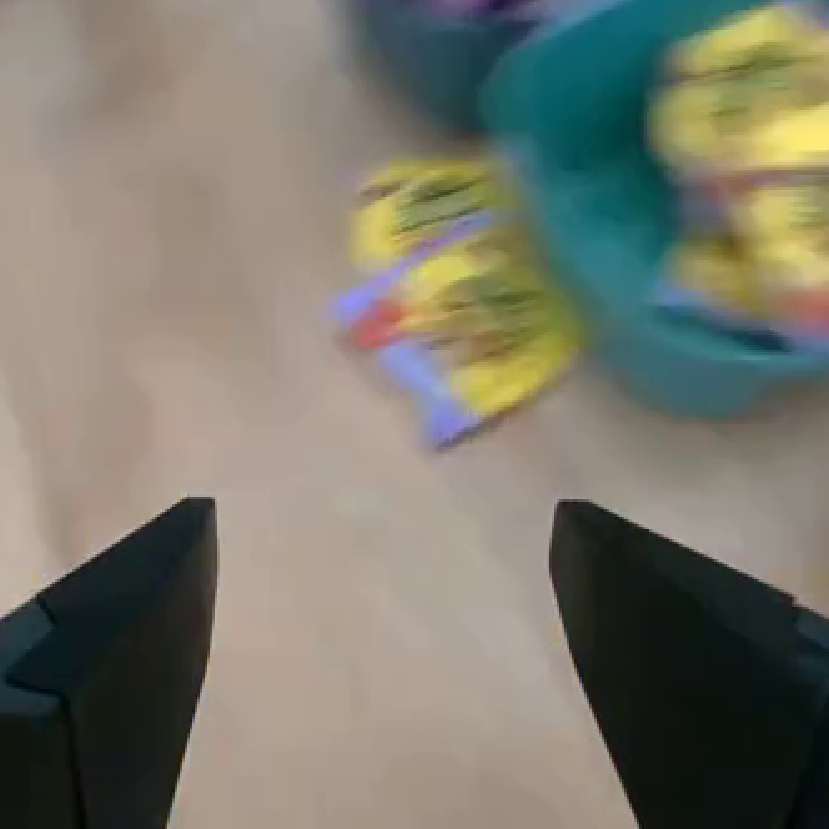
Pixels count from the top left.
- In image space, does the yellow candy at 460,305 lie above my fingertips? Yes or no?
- Yes
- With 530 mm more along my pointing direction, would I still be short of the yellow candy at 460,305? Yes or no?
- No
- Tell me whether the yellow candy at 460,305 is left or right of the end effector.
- Right
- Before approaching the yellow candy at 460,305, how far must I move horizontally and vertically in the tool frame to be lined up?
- 50 mm to the right / 30 mm down
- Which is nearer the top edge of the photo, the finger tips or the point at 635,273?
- The point at 635,273
